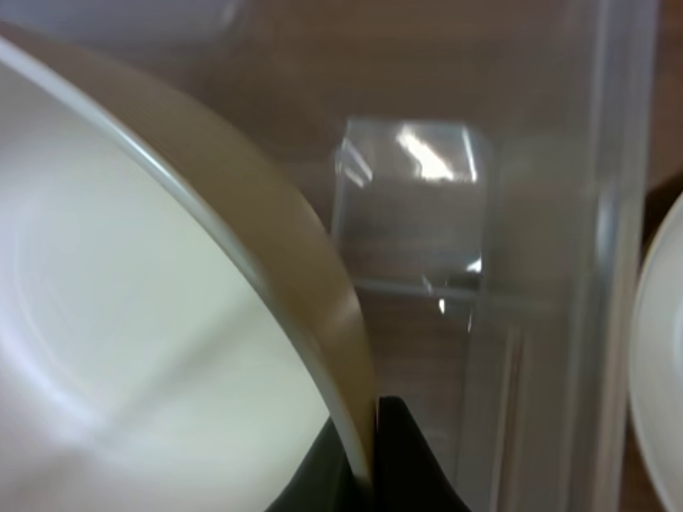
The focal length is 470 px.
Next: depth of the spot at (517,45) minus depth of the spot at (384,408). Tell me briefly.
Close to 12.7 centimeters.
